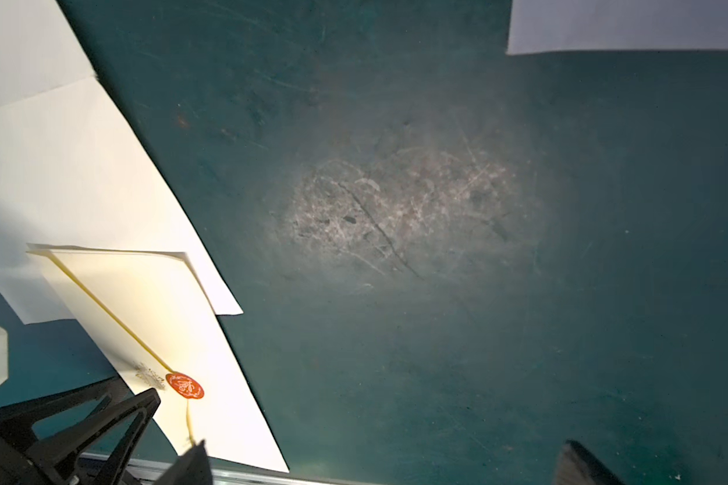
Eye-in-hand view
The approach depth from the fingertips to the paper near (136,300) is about 14.2 cm.
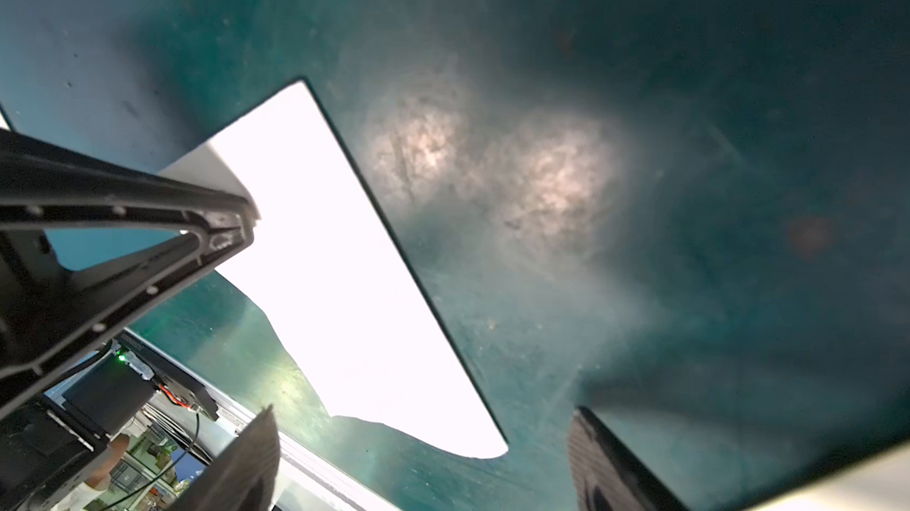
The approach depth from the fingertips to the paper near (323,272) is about 4.3 cm.
